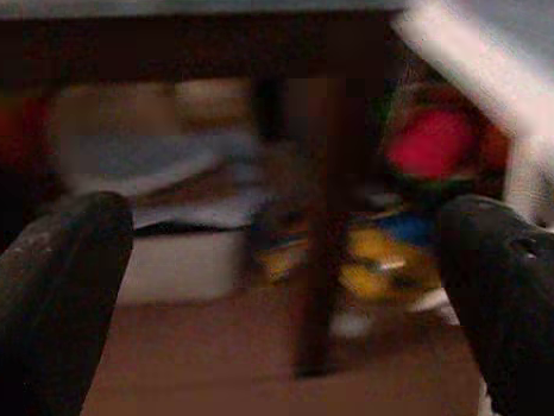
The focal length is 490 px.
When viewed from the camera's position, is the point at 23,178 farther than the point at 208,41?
Yes

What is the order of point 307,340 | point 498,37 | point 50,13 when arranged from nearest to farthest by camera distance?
point 498,37, point 50,13, point 307,340

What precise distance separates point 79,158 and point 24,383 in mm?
872

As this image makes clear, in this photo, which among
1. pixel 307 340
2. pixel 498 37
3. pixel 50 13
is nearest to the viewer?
pixel 498 37

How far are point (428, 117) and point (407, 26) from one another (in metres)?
0.47

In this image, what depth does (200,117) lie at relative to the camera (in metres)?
0.91

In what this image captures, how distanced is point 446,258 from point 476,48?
0.27 meters

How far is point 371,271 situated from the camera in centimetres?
89.0

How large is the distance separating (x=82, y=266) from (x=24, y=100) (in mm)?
916

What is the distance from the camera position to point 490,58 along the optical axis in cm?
30.9

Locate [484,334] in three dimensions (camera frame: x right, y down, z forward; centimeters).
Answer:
(3.5, 2.1, 8.3)

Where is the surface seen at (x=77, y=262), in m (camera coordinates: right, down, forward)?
(-0.030, 0.008, 0.073)

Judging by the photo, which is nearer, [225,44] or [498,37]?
[498,37]

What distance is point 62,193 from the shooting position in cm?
88.4

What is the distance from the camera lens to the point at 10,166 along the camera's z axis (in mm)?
927

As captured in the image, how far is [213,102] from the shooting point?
92.6 cm

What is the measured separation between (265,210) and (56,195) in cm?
40.8

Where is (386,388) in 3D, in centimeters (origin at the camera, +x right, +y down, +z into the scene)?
(20.1, 33.0, 90.8)

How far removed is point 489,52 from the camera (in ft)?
1.02

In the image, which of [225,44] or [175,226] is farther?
[175,226]

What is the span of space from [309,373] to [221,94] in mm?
553

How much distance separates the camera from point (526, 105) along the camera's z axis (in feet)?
0.91

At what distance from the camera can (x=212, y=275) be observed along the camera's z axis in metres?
0.99
